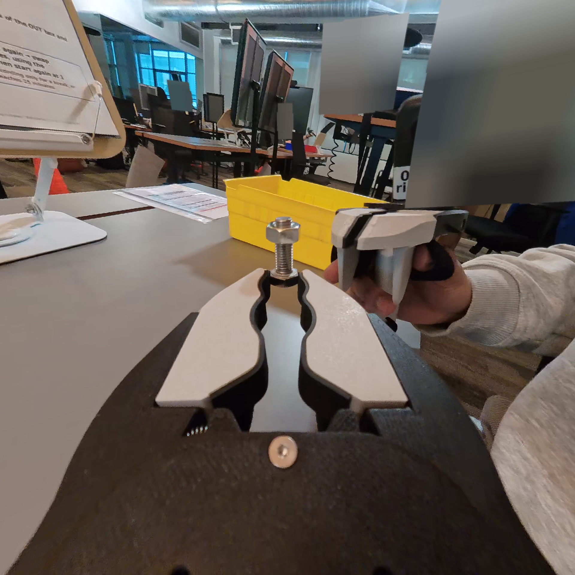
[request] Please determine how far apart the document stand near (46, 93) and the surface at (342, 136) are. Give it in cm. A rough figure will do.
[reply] about 181 centimetres
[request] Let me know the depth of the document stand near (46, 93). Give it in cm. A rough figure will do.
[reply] about 28 centimetres
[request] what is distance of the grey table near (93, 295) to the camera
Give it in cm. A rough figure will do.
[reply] about 27 centimetres
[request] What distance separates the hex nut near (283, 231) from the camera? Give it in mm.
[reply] about 117 millimetres
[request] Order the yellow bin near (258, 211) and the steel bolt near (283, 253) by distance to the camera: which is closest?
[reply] the steel bolt
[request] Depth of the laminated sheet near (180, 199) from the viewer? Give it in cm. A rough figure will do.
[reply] about 65 centimetres
